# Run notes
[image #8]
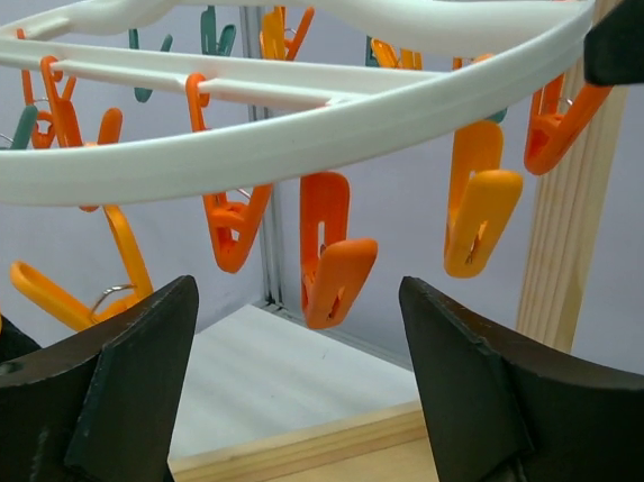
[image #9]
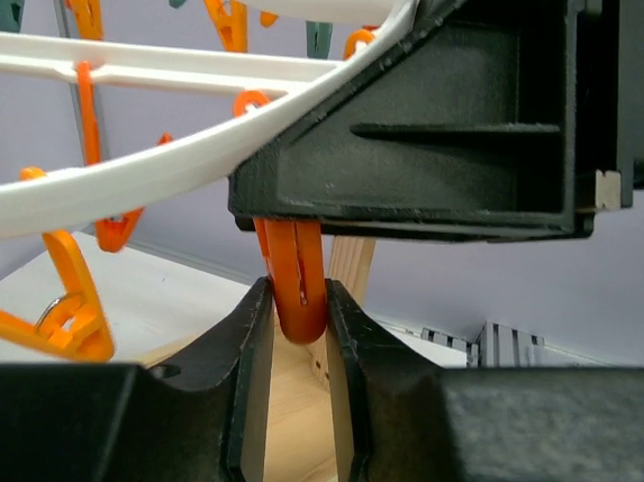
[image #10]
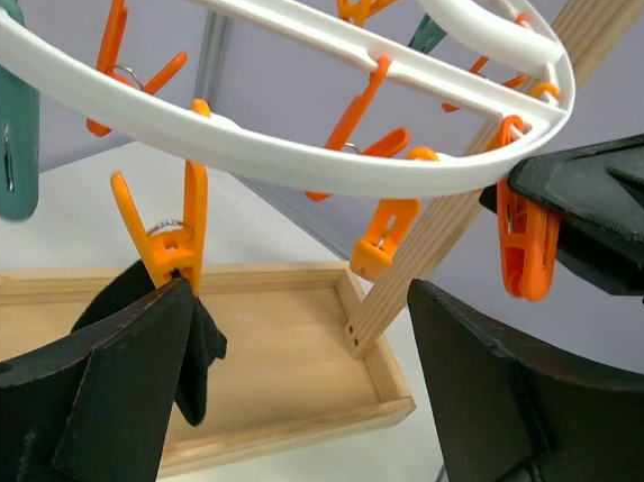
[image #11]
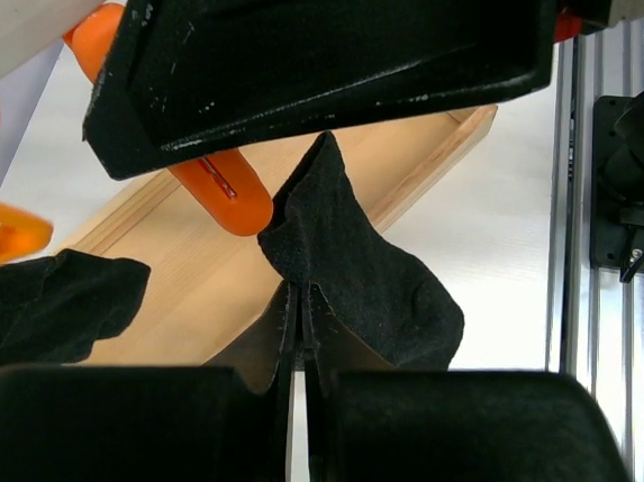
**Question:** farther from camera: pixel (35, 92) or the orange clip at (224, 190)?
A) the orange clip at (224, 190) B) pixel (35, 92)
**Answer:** B

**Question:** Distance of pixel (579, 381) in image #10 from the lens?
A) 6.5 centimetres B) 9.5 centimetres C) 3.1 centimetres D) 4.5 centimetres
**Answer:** A

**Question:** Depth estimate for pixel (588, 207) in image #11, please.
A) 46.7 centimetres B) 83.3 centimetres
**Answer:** A

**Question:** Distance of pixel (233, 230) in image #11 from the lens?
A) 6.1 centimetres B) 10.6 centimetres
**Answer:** B

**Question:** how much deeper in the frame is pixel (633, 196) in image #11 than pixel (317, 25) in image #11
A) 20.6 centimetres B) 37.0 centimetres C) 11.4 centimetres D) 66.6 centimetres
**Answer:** B

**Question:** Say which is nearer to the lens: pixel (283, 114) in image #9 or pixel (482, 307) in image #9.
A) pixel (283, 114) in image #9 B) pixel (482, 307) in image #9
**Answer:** A

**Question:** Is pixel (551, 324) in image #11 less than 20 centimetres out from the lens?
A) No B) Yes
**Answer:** A

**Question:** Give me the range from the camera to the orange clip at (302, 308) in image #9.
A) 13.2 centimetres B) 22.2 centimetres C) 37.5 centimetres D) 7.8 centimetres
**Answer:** A

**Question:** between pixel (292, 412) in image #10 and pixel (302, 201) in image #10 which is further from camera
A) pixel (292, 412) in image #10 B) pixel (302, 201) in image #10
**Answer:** B

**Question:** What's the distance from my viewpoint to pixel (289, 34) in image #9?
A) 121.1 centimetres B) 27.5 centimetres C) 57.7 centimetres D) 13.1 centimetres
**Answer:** C

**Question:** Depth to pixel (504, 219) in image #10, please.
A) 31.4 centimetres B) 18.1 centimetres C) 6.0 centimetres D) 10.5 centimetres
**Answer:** B

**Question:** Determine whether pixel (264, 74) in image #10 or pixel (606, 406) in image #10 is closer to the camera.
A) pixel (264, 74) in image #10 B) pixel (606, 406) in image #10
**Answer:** B

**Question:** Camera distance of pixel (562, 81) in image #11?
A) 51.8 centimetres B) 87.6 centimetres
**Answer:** A

